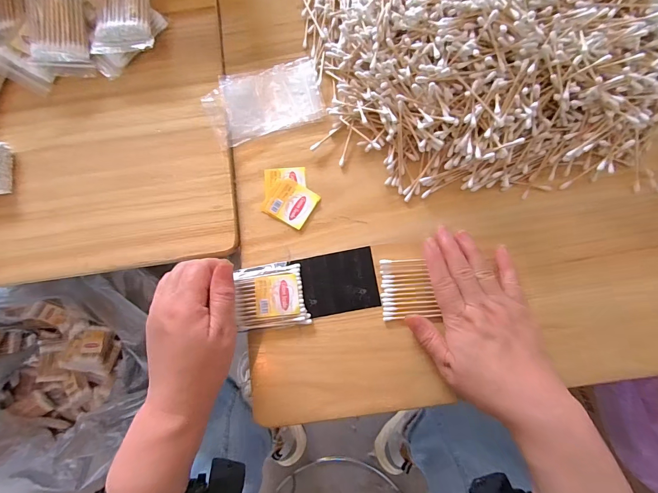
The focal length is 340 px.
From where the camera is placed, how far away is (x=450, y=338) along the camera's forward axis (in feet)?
0.988

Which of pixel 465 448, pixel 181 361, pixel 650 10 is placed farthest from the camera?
pixel 465 448

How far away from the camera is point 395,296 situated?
0.332m

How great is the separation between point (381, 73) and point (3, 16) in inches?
16.82

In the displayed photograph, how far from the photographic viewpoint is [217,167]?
1.173 feet

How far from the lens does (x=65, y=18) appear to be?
0.362 metres

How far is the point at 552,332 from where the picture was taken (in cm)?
33.1

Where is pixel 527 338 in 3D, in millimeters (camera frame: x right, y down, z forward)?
(172, 79, 291)

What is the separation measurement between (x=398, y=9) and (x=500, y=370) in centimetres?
35.0

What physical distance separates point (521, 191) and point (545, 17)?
16.7 cm

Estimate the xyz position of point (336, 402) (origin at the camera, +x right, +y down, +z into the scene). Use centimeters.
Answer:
(0.7, 14.6, 31.6)

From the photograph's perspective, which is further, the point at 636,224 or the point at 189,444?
the point at 636,224

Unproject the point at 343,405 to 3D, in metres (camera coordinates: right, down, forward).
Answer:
(0.014, 0.149, 0.315)

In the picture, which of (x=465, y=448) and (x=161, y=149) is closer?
(x=161, y=149)

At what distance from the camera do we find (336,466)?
796mm

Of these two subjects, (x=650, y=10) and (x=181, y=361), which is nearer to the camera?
(x=181, y=361)

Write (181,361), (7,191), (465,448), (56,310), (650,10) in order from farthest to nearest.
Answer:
1. (56,310)
2. (465,448)
3. (7,191)
4. (650,10)
5. (181,361)

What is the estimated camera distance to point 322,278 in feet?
1.118

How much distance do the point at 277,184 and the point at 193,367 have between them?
0.631 feet

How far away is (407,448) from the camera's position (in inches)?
25.87

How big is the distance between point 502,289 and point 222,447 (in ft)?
1.340

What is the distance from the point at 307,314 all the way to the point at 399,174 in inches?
6.80

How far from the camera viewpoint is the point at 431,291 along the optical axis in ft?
1.066
